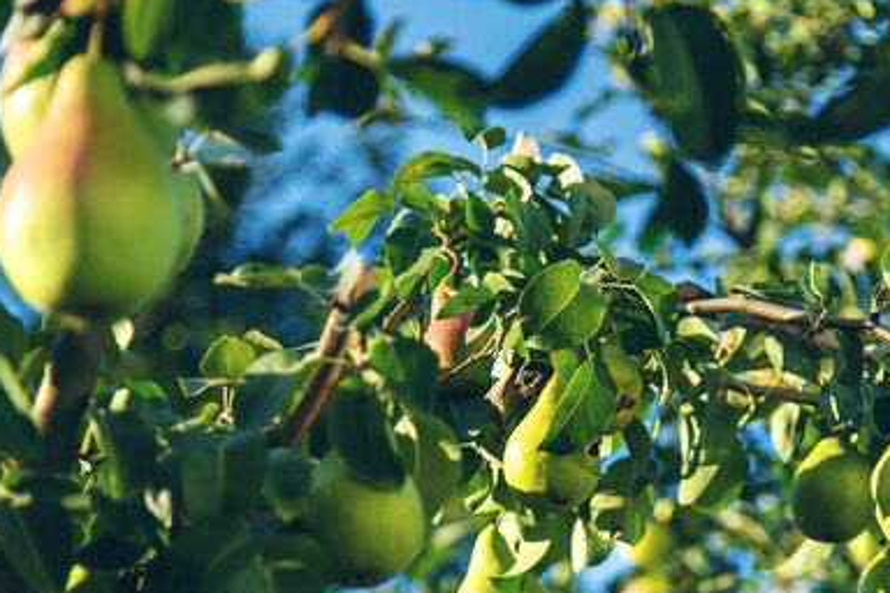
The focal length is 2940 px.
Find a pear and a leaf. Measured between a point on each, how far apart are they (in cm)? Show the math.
Pear: pixel (89, 205), depth ~ 115.8 cm
Leaf: pixel (694, 77), depth ~ 114.0 cm
Difference across the image ~ 24.2 cm
Depth difference = 115.8 - 114.0 = 1.8 cm
Distance = sqrt(difference across the image**2 + depth difference**2) = sqrt(24.2**2 + 1.8**2) = 24.3 cm
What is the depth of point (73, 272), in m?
1.16
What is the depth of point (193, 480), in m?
1.25
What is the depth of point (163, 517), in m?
1.27
